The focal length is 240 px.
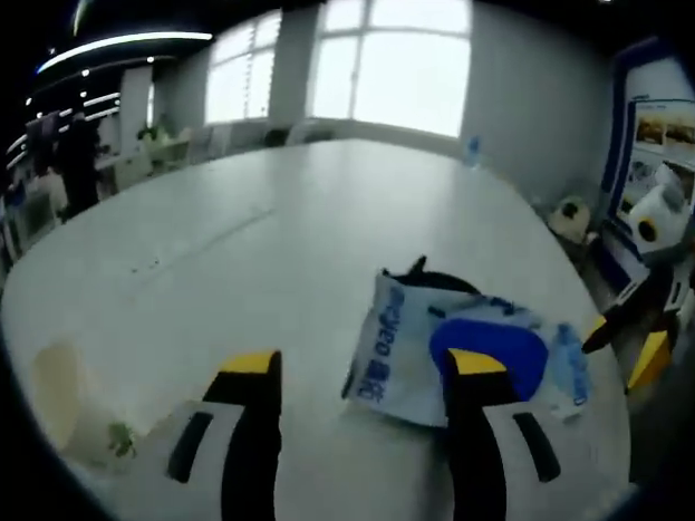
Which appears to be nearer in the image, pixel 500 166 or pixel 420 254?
pixel 420 254

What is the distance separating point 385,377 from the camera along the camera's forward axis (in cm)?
13.5

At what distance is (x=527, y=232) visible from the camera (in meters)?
0.43

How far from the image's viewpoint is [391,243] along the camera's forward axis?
31.7 cm

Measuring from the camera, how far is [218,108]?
9.616ft

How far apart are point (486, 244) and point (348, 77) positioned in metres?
2.56

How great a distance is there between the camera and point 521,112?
4.554ft

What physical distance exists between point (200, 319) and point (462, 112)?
2383 mm

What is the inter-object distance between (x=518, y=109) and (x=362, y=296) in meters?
2.37

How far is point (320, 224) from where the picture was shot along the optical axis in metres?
0.35

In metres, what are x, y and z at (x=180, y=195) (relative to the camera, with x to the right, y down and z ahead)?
(-0.392, -0.145, 0.436)

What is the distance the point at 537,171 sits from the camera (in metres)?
1.56

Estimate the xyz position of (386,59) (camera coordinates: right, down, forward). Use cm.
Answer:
(36.1, -202.3, 172.9)

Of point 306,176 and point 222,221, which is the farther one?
point 306,176

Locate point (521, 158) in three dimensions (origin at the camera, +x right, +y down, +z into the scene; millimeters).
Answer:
(1597, -931, 1600)

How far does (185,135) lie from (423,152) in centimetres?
263.1

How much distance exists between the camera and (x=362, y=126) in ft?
7.21

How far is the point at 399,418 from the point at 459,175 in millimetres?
994

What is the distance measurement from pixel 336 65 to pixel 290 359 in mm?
2867

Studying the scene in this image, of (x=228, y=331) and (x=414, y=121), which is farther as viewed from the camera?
(x=414, y=121)

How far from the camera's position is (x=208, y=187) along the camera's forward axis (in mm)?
481

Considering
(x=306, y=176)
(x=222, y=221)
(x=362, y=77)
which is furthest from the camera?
(x=362, y=77)

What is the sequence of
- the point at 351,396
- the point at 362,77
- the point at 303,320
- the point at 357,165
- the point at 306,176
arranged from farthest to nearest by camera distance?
the point at 362,77
the point at 357,165
the point at 306,176
the point at 303,320
the point at 351,396
